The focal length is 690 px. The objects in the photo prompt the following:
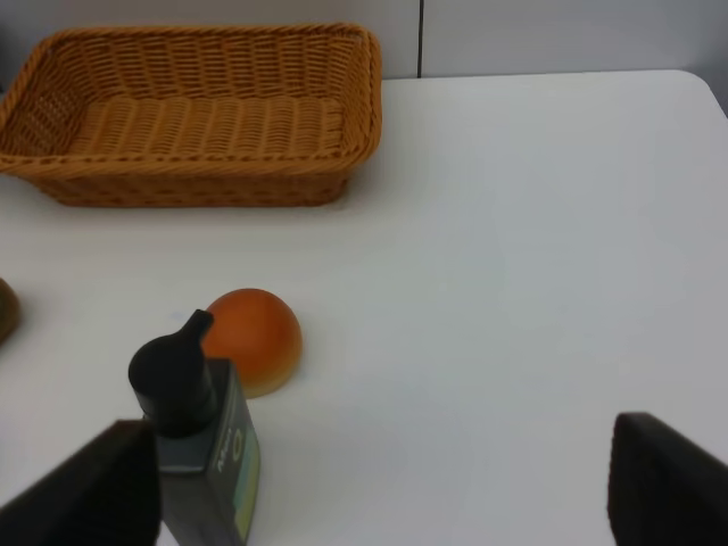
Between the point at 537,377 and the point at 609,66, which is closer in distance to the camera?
the point at 537,377

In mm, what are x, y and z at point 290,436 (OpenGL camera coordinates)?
(-46, -97, -415)

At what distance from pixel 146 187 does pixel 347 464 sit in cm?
25.7

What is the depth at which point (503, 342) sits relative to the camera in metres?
0.459

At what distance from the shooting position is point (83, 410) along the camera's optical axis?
1.403 feet

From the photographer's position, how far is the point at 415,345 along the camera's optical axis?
45.8cm

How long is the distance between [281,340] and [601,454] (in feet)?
0.651

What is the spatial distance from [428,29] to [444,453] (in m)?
0.409

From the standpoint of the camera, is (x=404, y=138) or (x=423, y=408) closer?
(x=423, y=408)

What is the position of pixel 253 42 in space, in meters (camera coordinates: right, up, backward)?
(-0.101, 0.206, -0.621)

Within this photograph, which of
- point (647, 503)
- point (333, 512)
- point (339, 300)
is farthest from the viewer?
point (339, 300)

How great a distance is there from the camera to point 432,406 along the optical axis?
0.428m

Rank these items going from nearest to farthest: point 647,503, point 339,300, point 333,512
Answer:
point 647,503
point 333,512
point 339,300

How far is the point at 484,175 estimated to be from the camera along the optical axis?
57.2 centimetres

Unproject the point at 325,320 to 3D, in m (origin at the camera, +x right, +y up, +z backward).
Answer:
(-0.028, -0.032, -0.473)

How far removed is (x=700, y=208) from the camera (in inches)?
21.38

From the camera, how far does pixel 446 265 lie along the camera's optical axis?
0.505 m

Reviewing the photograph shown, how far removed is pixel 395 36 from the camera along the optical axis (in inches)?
25.69

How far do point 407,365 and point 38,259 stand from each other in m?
0.283

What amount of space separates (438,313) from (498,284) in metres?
0.051

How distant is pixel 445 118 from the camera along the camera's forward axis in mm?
627

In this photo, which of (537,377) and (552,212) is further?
(552,212)

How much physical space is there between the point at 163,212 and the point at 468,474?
12.19 inches
